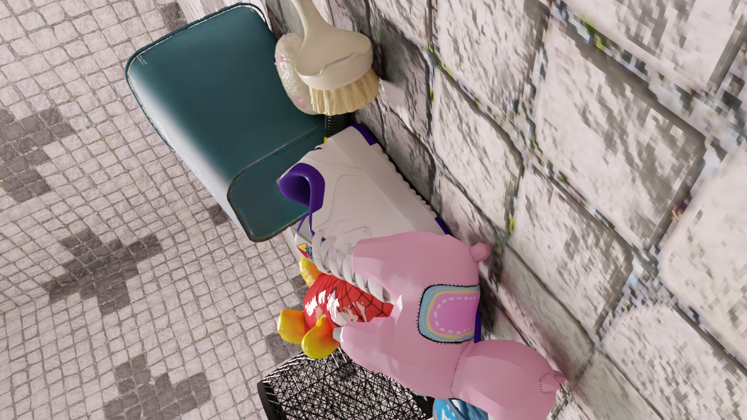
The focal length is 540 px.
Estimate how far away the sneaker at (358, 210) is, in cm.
47.7
